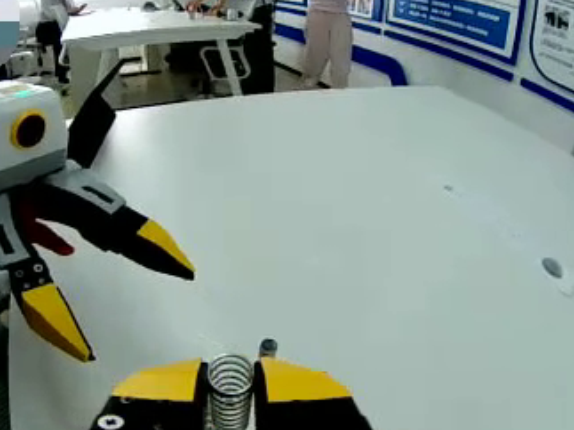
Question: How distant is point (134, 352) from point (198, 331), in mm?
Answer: 57

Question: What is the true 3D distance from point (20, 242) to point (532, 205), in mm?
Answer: 681

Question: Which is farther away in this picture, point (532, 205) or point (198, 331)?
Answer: point (532, 205)

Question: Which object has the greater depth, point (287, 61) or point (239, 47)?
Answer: point (287, 61)

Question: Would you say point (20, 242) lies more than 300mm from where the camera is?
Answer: No

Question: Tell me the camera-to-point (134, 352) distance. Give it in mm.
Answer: 270

